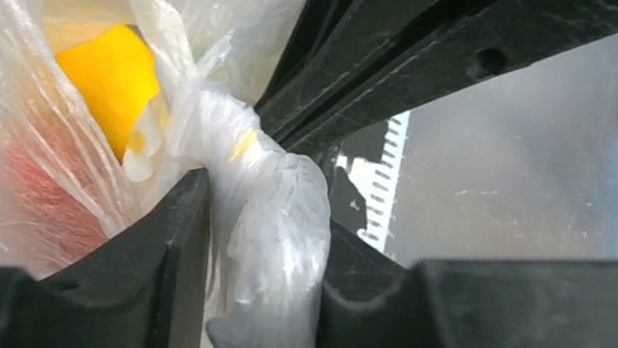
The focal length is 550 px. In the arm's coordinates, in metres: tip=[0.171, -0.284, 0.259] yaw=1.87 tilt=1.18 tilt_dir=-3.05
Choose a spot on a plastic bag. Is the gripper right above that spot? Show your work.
Plastic bag: at (9, 189)
Going straight down, the gripper lands at: (237, 178)
Gap right in the image ~ -0.055 m
Gap up in the image ~ 0.002 m
Image right, in the arm's axes = (cos(yaw), sin(yaw)) = (cos(1.87), sin(1.87)) = (-0.295, 0.956)
Image up, in the arm's axes = (-sin(yaw), cos(yaw)) = (-0.956, -0.295)
Move = gap right * image right + gap up * image up = -0.055 * (-0.295, 0.956) + 0.002 * (-0.956, -0.295) = (0.014, -0.053) m
New position = tip + move = (0.171, -0.284) + (0.014, -0.053) = (0.185, -0.337) m
Length of the move = sqrt(0.014**2 + (-0.053)**2) = 0.055 m
Lined up (within 0.02 m)? 0.055 >= 0.02, so no
